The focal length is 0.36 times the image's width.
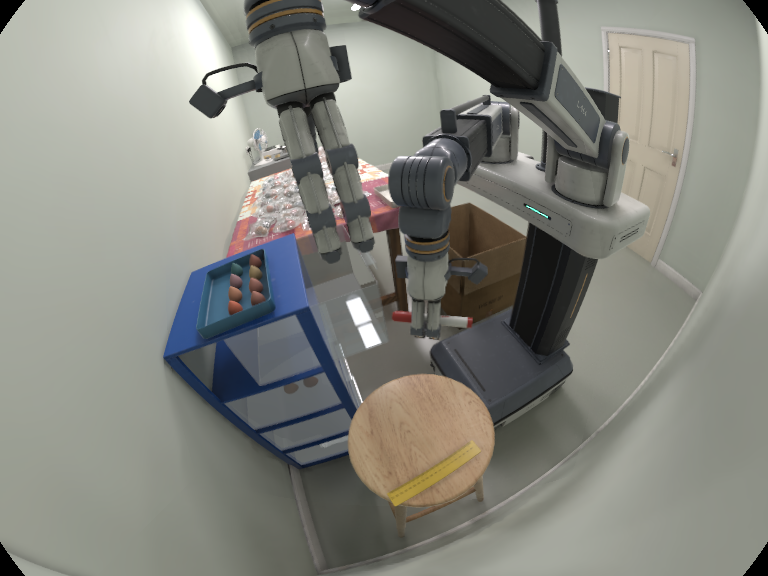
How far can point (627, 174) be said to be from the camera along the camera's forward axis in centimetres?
166.6

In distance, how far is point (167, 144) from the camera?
0.720 m

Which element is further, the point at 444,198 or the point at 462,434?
the point at 462,434

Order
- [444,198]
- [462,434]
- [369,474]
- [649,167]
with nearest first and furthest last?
[444,198] → [369,474] → [462,434] → [649,167]

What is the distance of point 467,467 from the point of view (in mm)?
463

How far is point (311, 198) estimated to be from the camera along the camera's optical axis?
15.9 cm

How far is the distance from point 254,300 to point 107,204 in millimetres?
441

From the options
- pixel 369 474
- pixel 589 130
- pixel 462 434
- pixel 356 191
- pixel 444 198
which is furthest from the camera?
pixel 462 434

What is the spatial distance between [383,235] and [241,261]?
194.8 centimetres

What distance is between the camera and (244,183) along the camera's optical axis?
83.83 inches

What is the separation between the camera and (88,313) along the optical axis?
288mm

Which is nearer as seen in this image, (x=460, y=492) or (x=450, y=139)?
(x=450, y=139)

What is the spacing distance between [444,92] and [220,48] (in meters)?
3.426

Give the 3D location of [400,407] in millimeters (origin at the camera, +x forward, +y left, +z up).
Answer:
(601, -38, -276)

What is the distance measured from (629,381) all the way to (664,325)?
688mm

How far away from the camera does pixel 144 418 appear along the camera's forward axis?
1.157ft

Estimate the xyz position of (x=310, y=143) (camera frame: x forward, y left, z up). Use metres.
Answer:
(0.153, 0.046, 0.090)

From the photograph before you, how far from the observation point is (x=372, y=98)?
11.930 ft

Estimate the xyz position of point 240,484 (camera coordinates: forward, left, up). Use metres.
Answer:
(0.571, 0.405, -0.554)

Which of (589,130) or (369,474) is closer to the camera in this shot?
(589,130)

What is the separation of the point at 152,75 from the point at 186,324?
3.169ft

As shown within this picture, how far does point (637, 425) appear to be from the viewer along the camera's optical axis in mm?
214

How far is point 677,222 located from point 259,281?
286.1cm
